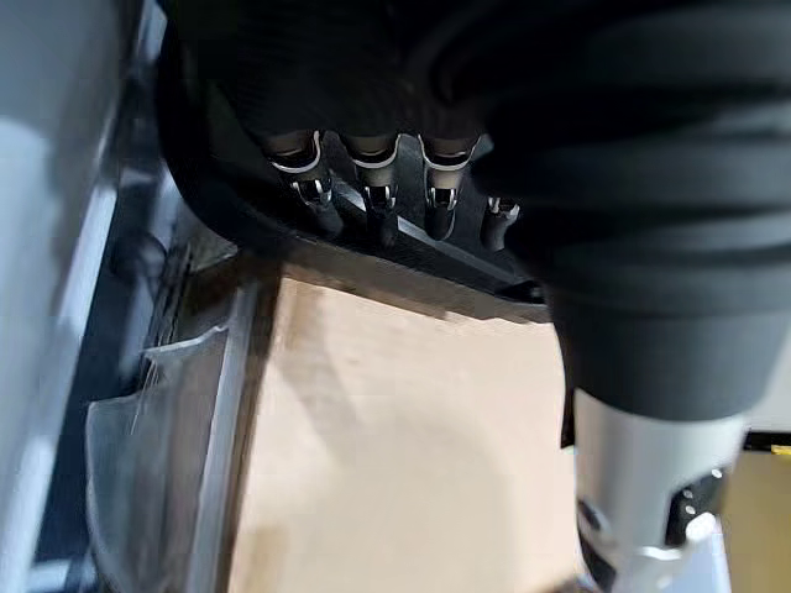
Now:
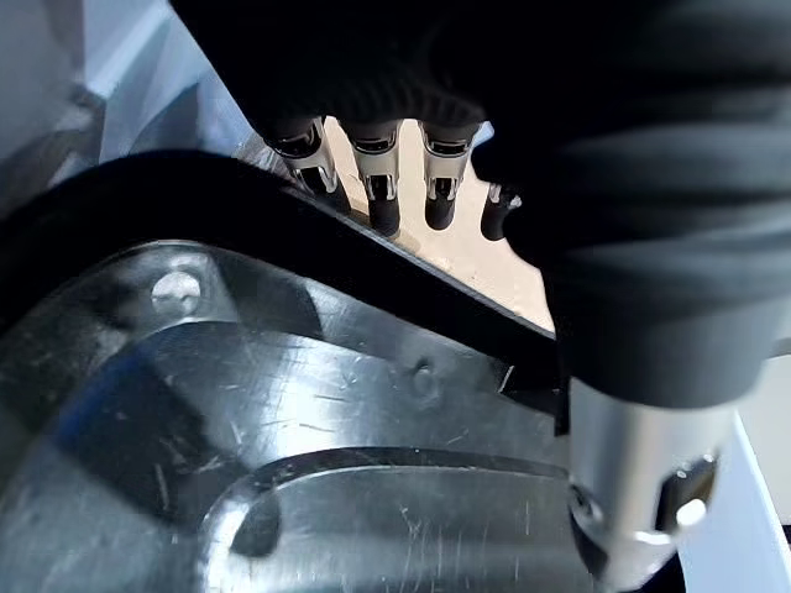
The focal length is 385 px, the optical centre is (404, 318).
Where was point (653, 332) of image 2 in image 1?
on the gripper
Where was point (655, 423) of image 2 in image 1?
on the gripper
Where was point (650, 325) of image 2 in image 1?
on the gripper
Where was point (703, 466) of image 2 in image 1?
on the gripper
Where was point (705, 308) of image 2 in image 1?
on the gripper
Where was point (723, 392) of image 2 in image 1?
on the gripper
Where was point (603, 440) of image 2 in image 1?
on the gripper
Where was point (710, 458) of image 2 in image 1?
on the gripper
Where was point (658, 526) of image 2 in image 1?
on the gripper
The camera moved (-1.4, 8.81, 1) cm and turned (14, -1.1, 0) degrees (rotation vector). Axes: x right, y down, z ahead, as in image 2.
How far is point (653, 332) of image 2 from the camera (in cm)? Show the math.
Same point in image 1: it moves with the camera, so can't triangulate
Depth: about 6.6 cm
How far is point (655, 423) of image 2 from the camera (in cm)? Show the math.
Same point in image 1: it moves with the camera, so can't triangulate
Depth: about 7.4 cm
